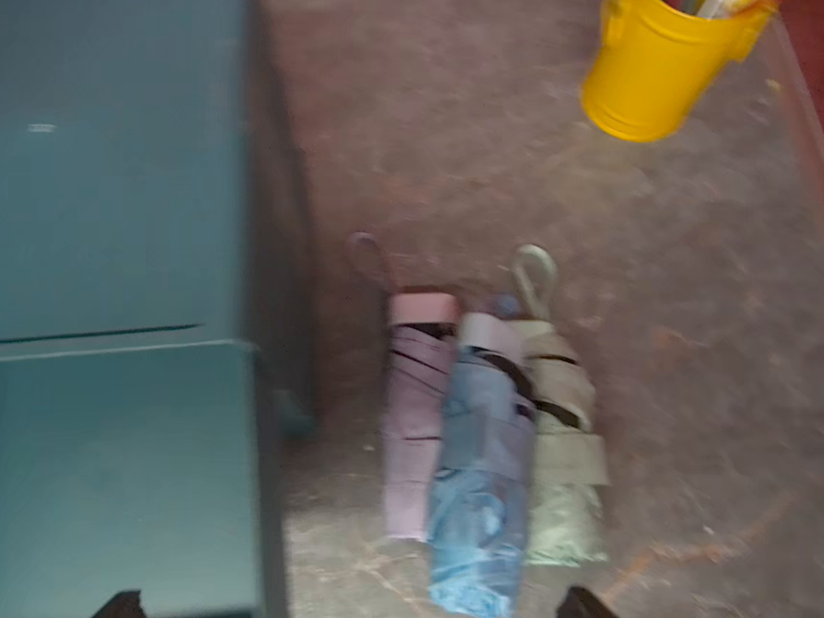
Question: Is the blue fabric's width under 3cm? Answer yes or no.
Answer: no

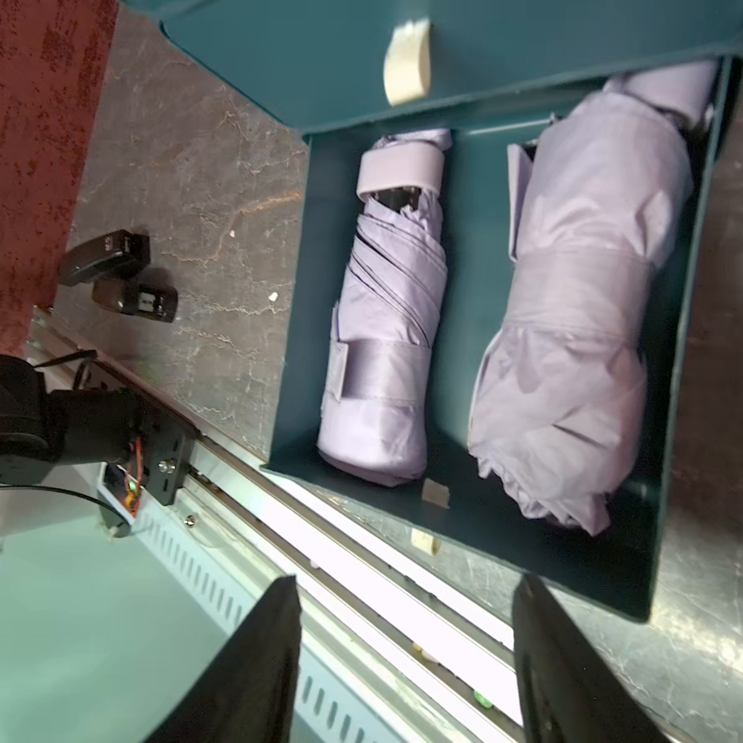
Question: Is the umbrella at 372,442's width under 3cm? Answer yes or no.
Answer: no

